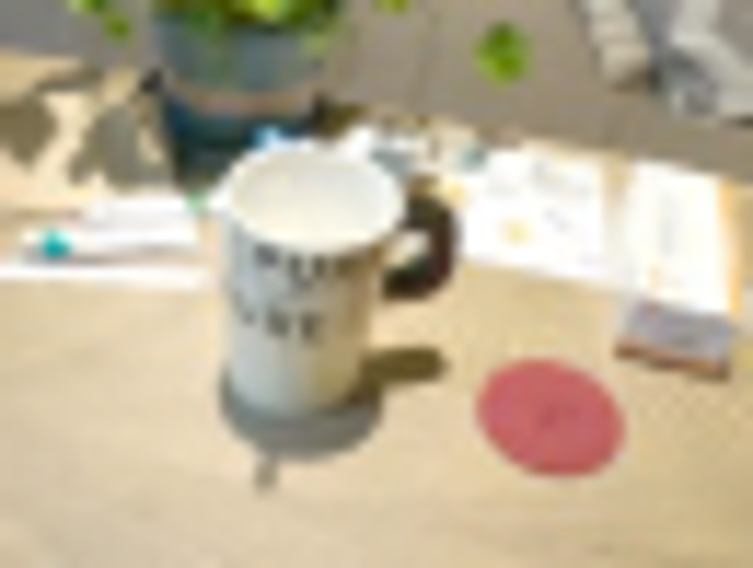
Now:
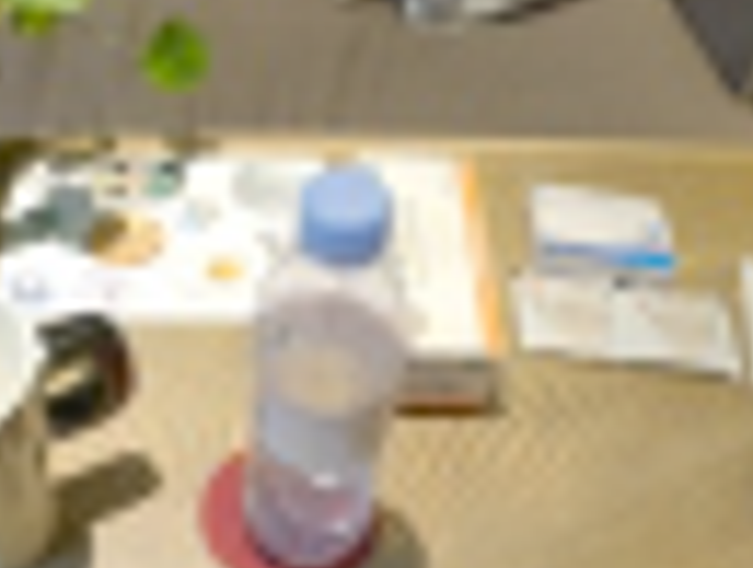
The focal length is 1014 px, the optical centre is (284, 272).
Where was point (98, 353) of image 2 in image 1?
[434, 234]
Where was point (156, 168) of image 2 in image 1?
[463, 151]
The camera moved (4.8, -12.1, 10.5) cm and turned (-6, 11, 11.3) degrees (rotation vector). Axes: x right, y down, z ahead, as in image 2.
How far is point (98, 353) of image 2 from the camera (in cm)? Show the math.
Same point in image 1: (434, 234)
Lens distortion: small
Corrected for the turn = (434, 234) rotated by (6, -11, -11.3) degrees = (219, 118)
Shift in y = 118 - 353 = -235 px
Pixels from centre = 118 - 272 = -154 px
Depth = (focal length × move down - pixels from centre × move ahead) / shift = (1014 × (-12.1) - (-154) × 10.5) / (-235) = (-12269.4 - (-1617)) / (-235) = -10652.4 / (-235) = 45.3 cm
